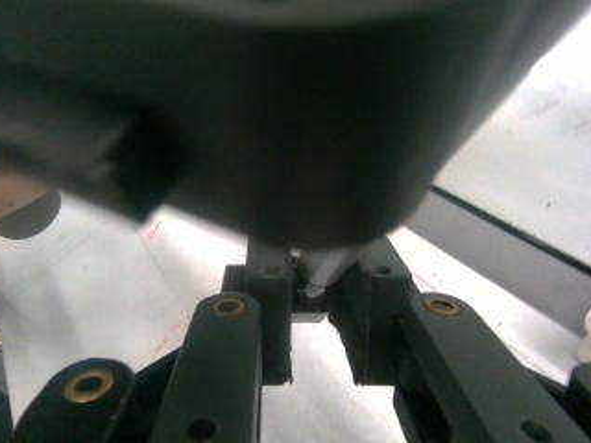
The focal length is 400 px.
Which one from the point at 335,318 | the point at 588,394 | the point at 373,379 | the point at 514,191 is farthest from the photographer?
the point at 514,191

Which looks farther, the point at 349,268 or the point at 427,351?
the point at 349,268

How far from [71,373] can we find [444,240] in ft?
0.526

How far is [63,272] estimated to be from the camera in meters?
0.258

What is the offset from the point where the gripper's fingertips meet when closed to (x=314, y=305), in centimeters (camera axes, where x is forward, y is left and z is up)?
(0.8, -0.3, -1.9)

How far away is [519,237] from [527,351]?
4.3 centimetres

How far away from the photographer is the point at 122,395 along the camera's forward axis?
6.6 cm

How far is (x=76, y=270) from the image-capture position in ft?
0.838

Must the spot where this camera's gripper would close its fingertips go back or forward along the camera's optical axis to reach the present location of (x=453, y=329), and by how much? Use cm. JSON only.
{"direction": "back", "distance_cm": 3.1}

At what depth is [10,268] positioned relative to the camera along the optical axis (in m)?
0.277

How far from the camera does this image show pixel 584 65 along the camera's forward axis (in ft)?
0.434

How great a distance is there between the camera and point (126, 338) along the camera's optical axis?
0.697 ft

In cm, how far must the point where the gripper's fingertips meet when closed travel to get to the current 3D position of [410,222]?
10.0

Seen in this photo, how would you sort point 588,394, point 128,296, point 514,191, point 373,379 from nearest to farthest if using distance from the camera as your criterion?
point 588,394 < point 373,379 < point 514,191 < point 128,296

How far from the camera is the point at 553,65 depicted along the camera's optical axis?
0.138 m

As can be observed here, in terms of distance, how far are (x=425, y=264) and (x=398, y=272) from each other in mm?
95

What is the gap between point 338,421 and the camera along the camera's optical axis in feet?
0.518

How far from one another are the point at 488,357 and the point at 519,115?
10.4cm

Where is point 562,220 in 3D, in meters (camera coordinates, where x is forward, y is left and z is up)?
(0.136, -0.088, 0.000)

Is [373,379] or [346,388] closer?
[373,379]

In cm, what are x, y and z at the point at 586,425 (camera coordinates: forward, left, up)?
(7.0, -4.9, -3.4)

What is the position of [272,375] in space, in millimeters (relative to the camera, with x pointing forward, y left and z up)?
(96, 6, -37)

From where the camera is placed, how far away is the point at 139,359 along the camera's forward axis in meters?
0.203

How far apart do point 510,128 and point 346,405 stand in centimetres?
12.1

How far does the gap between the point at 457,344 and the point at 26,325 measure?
26.1 centimetres

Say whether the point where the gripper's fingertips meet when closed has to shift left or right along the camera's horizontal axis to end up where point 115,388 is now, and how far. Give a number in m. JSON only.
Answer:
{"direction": "left", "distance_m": 0.034}

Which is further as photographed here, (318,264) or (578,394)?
(318,264)
